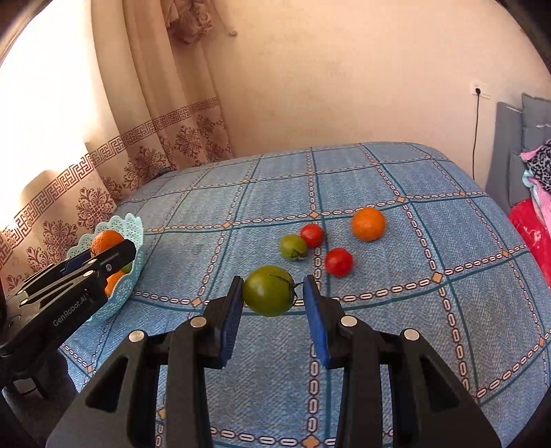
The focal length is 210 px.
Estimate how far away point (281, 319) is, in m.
0.178
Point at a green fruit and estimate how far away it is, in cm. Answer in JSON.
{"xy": [268, 288], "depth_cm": 10.8}
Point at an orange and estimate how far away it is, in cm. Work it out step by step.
Pixel: (368, 223)
Endpoints: (368, 207), (368, 241)
Size in pixels = 241 - 207 = 34 px
Physical size ≈ 3.6 cm
Distance = focal length × physical size / size in pixels = 210 × 3.6 / 34 = 22.2 cm
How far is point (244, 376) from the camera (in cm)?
14.1
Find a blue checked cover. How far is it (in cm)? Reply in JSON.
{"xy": [450, 271], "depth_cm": 15.5}
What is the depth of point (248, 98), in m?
0.942
